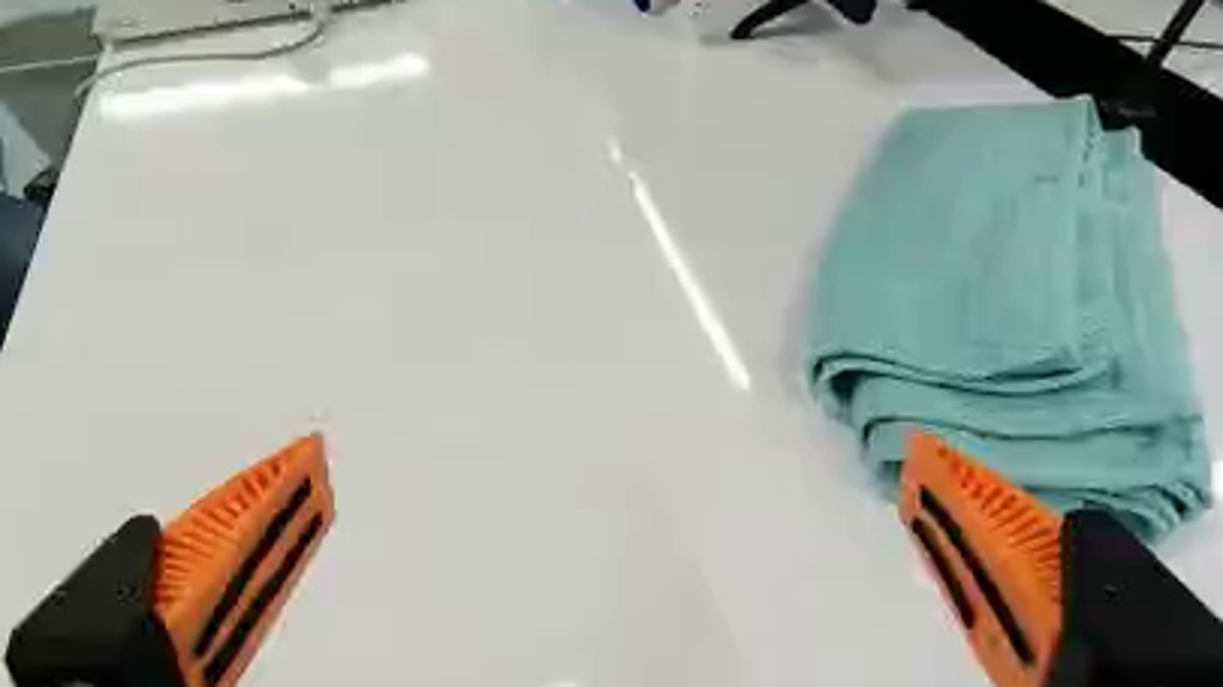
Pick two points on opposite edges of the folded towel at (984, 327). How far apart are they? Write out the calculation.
Actual size ≈ 14.6 cm
Edges: (803, 341), (1179, 314)
Apparent size = √((1179 - 803)² + (341 - 314)²) = 377 px
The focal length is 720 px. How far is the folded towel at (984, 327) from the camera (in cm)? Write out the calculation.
Depth = focal length · actual size / apparent size = 720 · 14.6 / 377 = 27.9 cm
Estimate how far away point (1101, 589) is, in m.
0.11
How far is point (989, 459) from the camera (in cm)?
25.1
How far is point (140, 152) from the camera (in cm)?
43.9
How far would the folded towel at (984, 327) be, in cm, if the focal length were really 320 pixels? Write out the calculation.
Depth = focal length · actual size / apparent size = 320 · 14.6 / 377 = 12.4 cm
